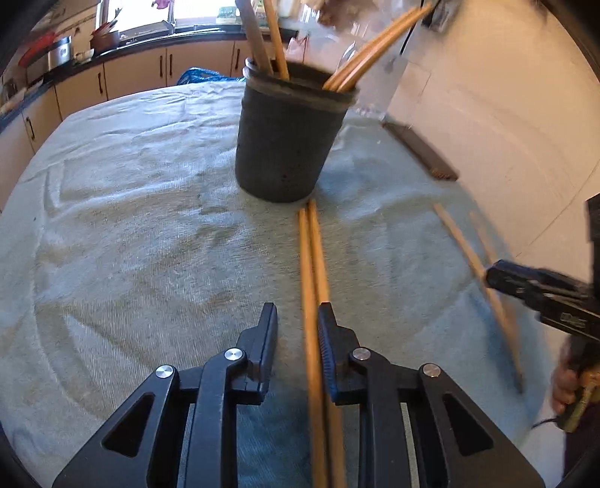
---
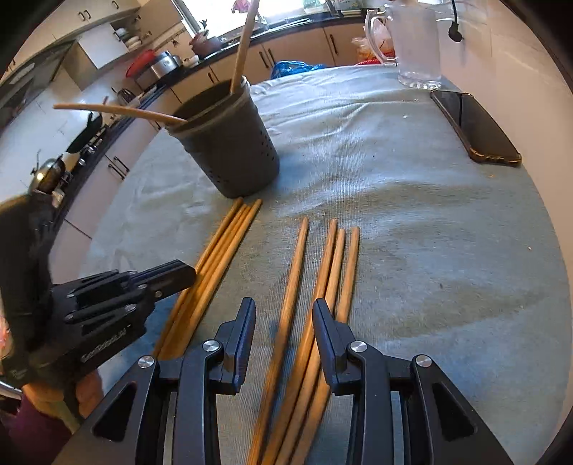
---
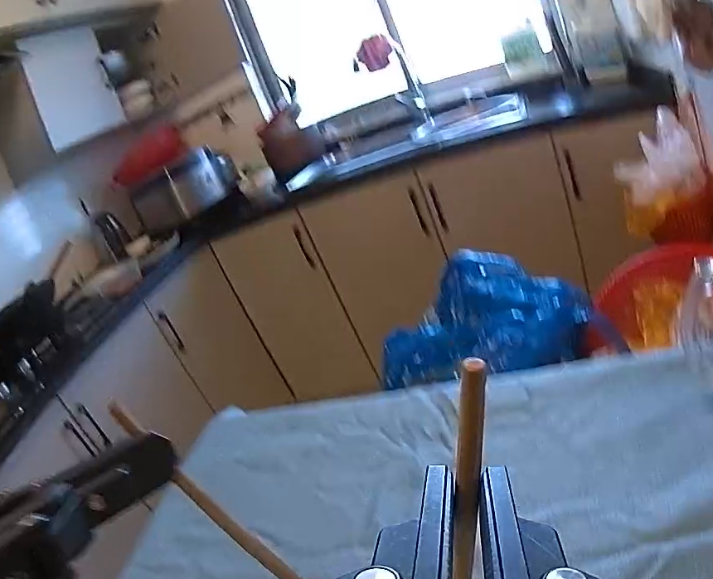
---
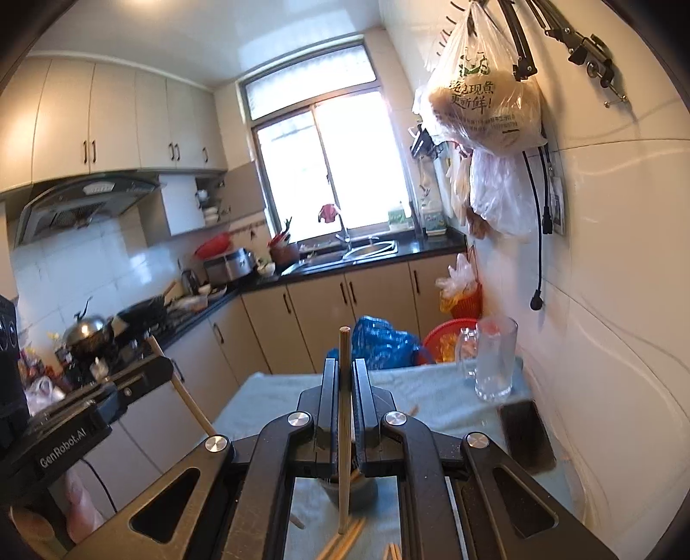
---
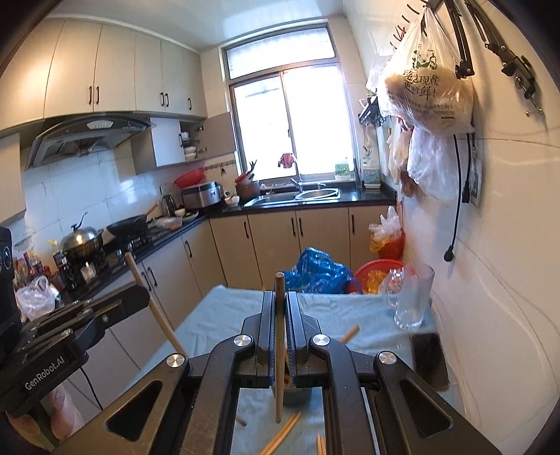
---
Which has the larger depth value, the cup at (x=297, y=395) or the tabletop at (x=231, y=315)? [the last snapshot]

the tabletop

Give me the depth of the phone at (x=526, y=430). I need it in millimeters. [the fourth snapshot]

approx. 321 mm

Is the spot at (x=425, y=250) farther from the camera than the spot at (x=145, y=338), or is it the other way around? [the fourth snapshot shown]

the spot at (x=425, y=250)

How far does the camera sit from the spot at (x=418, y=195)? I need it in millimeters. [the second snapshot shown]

approx. 151 mm

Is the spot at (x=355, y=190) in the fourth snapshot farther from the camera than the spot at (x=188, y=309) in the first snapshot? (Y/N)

Y

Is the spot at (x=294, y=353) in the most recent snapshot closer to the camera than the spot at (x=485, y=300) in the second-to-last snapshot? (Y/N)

Y

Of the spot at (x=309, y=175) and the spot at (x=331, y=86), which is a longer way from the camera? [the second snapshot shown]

the spot at (x=331, y=86)

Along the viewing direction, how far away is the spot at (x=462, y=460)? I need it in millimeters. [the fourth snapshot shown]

approx. 60 mm

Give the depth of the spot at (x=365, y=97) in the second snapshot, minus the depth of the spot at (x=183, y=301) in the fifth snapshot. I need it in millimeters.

-1135 mm

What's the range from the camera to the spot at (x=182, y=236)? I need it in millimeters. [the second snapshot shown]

approx. 219 mm

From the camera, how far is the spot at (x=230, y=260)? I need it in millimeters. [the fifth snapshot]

approx. 1807 mm

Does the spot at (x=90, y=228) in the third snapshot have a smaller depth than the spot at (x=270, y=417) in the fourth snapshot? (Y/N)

N

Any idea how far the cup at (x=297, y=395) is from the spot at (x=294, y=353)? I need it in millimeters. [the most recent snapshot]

approx. 309 mm

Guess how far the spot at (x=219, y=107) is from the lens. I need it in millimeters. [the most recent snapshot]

approx. 1812 mm

